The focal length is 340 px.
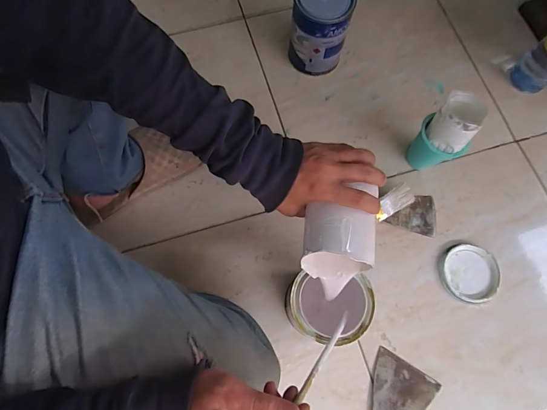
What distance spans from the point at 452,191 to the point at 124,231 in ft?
1.801

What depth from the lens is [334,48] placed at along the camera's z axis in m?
0.578

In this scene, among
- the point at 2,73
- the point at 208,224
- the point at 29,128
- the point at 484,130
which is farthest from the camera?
the point at 484,130

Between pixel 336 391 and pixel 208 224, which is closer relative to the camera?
pixel 336 391

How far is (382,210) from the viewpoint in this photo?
21.53 inches

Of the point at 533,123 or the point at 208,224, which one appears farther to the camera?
the point at 533,123

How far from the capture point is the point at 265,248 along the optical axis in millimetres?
544

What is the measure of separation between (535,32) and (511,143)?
281 mm

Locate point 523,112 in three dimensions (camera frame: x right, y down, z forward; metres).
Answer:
(0.482, -0.178, 0.650)

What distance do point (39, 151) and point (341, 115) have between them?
0.472m

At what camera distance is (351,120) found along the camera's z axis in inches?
24.43

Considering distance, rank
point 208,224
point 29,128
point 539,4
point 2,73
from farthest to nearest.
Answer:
1. point 539,4
2. point 208,224
3. point 29,128
4. point 2,73

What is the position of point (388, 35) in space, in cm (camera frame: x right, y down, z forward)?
(23.5, -34.7, 68.8)

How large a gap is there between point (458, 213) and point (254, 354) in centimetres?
41.5

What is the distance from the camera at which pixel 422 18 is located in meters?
0.717

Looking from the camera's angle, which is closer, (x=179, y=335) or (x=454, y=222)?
(x=179, y=335)

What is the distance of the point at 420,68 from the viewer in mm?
660

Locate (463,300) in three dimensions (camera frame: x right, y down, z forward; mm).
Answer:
(293, 147, 520)

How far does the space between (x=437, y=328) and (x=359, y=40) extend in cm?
54.7

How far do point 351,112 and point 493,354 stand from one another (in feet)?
1.487

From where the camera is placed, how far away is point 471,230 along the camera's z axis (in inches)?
22.03

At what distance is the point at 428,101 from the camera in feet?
2.087

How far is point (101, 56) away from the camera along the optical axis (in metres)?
0.259
